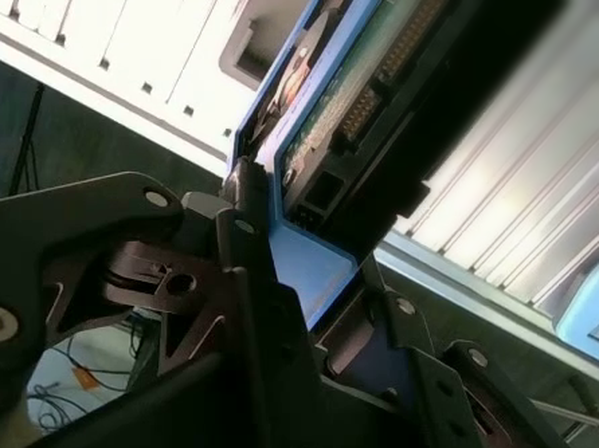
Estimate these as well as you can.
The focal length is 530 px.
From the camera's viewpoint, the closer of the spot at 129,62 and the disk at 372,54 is the disk at 372,54.
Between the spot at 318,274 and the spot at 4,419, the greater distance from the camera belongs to the spot at 318,274.
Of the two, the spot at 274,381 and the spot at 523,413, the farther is the spot at 523,413.
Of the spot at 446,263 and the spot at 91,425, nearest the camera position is the spot at 91,425.
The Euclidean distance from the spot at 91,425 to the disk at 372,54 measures 10.2 centimeters.
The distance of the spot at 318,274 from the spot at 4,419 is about 8.4 centimeters.
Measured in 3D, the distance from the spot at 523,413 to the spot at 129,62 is 42.2 centimeters.
